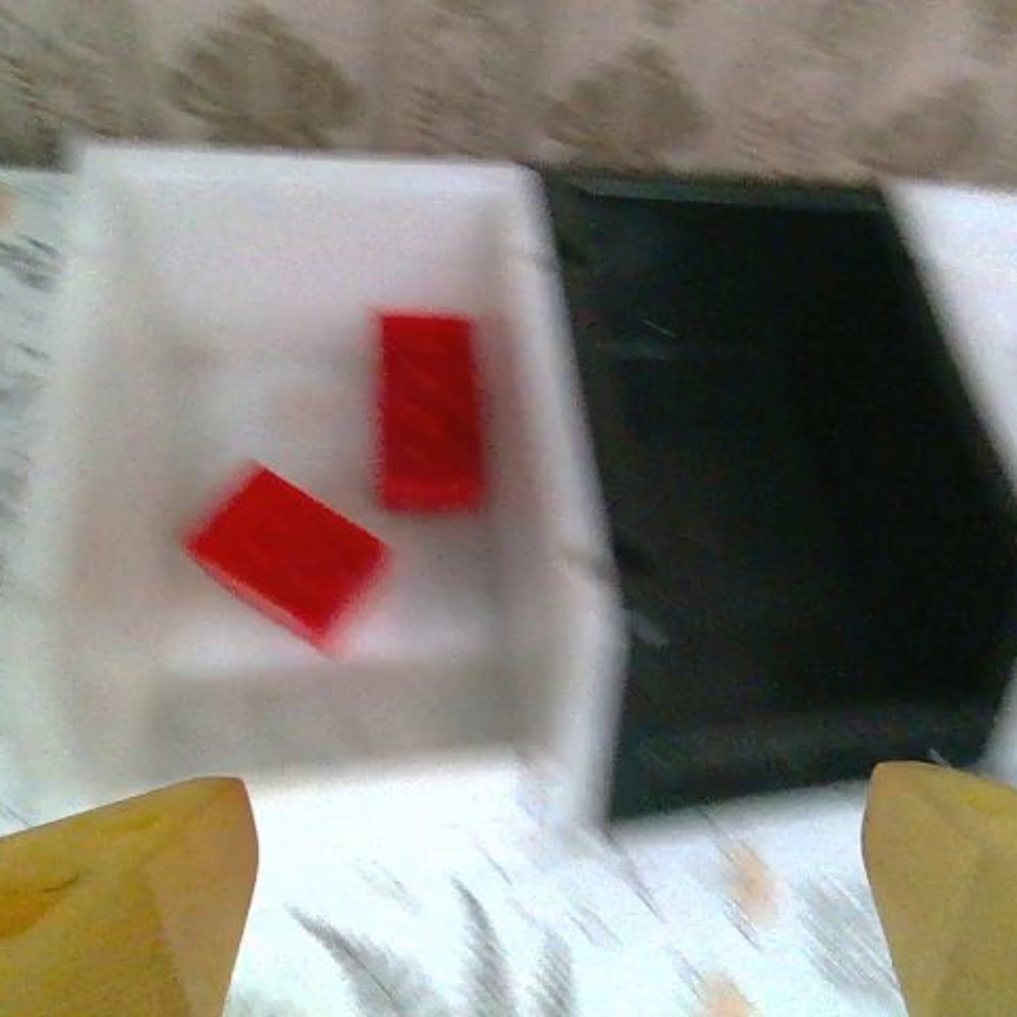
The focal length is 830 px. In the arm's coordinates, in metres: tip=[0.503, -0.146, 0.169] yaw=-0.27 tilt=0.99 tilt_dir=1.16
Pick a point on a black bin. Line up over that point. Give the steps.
Black bin: at (791, 467)
Going straight down, the gripper lands at: (440, 908)
Offset right in the picture ≈ 0.118 m
Offset up in the picture ≈ 0.145 m
Picture right, in the arm's axes = (cos(yaw), sin(yaw)) = (cos(-0.27), sin(-0.27)) = (0.964, -0.267)
Picture up, in the arm's axes = (-sin(yaw), cos(yaw)) = (0.267, 0.964)
Move = offset right * picture right + offset up * picture up = 0.118 * (0.964, -0.267) + 0.145 * (0.267, 0.964) = (0.152, 0.108) m
Target = tip + move = (0.503, -0.146) + (0.152, 0.108) = (0.655, -0.038) m
Length of the move = sqrt(0.152^2 + 0.108^2) = 0.186 m
Lined up already (within 0.02 m)? 0.186 >= 0.02, so no
